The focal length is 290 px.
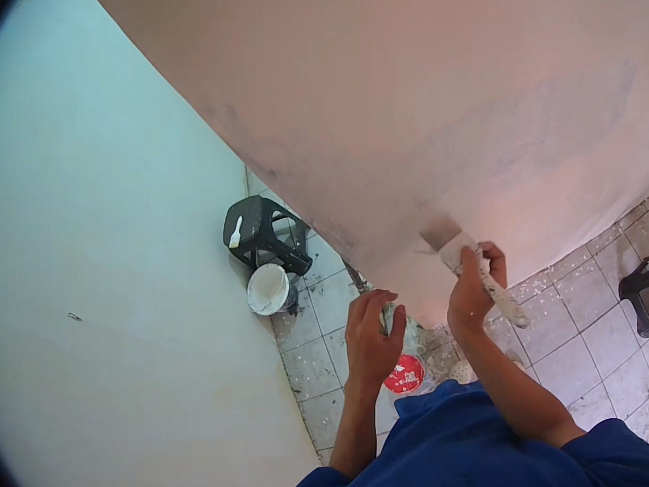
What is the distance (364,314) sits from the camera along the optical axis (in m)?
0.37

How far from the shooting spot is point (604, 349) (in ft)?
2.71

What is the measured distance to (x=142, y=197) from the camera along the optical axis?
1.12m

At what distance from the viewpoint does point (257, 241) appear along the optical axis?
1.46 meters

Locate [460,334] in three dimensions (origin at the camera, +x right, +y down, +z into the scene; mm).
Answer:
(170, 119, 327)

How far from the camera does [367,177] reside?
0.997 feet

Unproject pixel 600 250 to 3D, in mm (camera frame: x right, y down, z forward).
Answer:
(1471, 45, 1013)

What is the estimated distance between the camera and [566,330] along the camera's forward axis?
973 millimetres

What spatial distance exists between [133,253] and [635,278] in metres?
2.40

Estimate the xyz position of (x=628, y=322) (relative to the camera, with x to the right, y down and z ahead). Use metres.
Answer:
(1.500, 0.431, 0.786)

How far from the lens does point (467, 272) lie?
326 millimetres

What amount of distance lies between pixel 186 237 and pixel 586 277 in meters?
2.13

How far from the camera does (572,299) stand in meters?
1.02

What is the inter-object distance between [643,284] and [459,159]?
1467 mm

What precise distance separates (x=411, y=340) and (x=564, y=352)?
792mm

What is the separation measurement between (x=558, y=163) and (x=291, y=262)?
4.753 ft

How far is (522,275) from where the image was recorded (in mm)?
1142

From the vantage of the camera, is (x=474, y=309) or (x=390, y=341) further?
(x=390, y=341)

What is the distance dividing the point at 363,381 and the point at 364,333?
0.07 m
